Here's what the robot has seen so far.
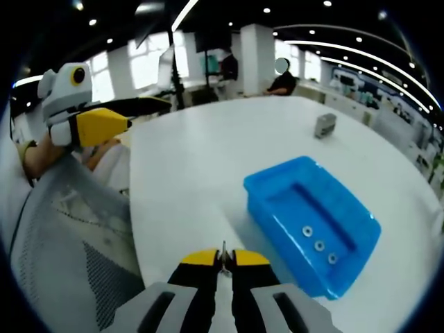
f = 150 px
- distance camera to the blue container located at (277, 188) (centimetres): 21.2
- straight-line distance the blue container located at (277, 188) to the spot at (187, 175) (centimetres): 16.2
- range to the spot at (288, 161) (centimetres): 19.9
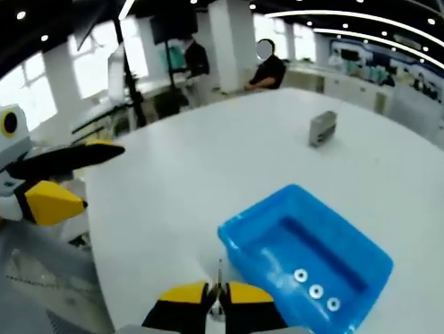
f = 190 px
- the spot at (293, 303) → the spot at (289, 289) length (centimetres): 1.7
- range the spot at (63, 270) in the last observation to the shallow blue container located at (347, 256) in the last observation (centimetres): 36.7
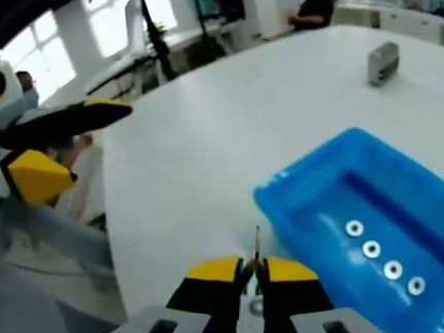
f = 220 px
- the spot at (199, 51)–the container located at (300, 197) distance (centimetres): 252.6
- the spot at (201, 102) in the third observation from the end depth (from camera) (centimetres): 231.4
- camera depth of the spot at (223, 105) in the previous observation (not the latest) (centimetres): 79.4
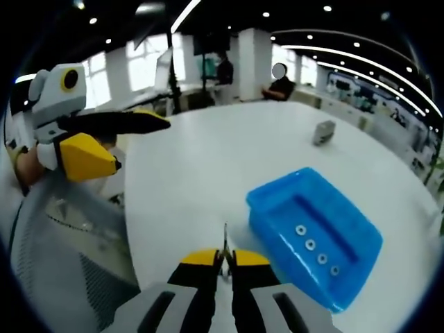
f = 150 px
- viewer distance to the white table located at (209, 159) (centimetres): 31.9
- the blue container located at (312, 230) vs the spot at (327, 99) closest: blue container located at (312, 230)
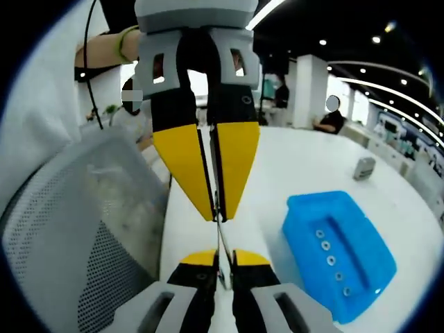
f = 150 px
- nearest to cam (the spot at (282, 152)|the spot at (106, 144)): spot at (106, 144)
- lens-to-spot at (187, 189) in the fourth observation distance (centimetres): 25.1
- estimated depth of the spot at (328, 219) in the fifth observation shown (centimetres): 19.7
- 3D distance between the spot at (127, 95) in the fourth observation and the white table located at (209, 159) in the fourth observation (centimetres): 408.9
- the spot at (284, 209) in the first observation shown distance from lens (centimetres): 19.8
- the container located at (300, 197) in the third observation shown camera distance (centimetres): 18.7
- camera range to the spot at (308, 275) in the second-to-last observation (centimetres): 9.6
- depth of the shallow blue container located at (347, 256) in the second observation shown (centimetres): 17.0
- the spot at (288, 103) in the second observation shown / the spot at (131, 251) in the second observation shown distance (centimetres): 78.0
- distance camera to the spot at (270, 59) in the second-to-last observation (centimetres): 295.8
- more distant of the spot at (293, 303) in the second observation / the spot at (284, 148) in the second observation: spot at (284, 148) in the second observation
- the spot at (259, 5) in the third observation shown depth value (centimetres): 321.9
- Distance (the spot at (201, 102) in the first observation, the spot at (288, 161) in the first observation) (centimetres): 252.2
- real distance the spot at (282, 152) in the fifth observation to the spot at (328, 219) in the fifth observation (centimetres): 28.2
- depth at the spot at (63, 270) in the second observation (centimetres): 15.9
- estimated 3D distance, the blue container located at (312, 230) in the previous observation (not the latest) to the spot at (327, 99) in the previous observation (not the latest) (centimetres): 269.1
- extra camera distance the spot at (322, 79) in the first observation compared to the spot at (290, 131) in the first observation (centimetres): 369.1
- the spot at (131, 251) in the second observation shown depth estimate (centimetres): 22.7
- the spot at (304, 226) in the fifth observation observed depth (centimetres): 13.5
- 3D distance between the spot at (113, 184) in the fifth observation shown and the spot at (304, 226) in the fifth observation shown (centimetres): 25.2
